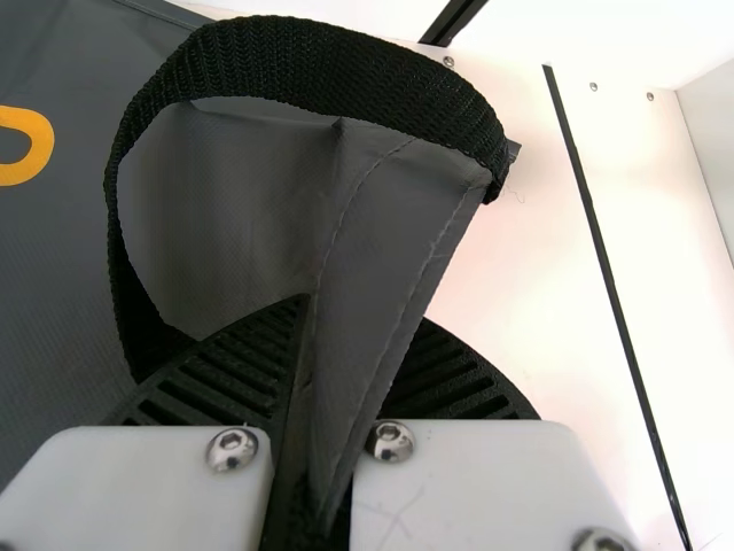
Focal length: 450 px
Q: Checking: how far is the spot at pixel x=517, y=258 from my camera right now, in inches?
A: 18.9 in.
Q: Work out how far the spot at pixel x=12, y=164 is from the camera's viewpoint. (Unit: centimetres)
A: 28.8 cm.
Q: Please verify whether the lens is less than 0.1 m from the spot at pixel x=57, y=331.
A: No.
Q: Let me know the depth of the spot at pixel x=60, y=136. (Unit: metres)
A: 0.304 m.
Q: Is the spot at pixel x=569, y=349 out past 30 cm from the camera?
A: Yes.
